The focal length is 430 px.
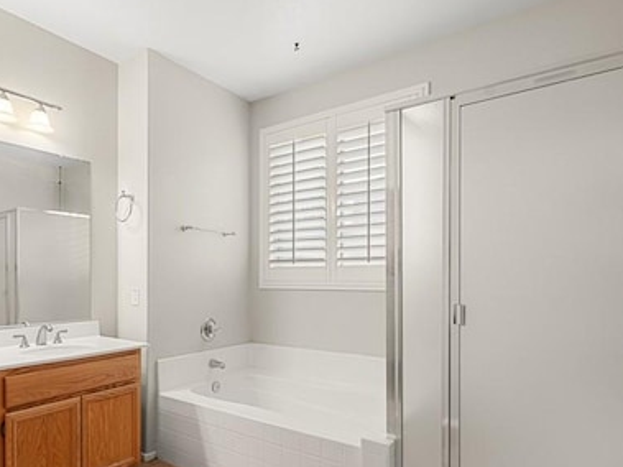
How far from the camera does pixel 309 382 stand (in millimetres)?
3262

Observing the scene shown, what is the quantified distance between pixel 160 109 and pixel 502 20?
2.17 meters

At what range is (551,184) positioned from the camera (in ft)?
6.06

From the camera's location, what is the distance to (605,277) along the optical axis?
1.73m

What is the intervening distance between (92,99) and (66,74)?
218 millimetres

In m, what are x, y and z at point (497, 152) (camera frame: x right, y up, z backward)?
(0.71, 0.31, -1.95)

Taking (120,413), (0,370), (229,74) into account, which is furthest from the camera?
(229,74)

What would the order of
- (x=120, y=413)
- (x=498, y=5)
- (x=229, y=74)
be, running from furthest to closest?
(x=229, y=74) → (x=498, y=5) → (x=120, y=413)

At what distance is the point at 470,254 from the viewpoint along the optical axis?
1955mm

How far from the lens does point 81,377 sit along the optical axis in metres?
2.02

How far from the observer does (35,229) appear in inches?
94.1

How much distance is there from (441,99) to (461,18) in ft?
3.79

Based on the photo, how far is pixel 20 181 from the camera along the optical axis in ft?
7.69

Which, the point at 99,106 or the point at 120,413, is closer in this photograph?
the point at 120,413

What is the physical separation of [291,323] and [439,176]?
1884 millimetres

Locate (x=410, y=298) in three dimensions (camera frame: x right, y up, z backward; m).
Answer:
(0.42, -0.31, -2.05)

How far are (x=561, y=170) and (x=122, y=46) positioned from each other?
8.51 ft

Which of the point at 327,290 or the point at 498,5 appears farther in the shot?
the point at 327,290

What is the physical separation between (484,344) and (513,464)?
47 centimetres

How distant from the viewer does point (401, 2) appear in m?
2.70

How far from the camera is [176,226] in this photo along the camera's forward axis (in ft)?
9.77

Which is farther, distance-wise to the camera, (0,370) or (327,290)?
(327,290)

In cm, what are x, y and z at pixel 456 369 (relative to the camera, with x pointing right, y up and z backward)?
(59, -58, -192)
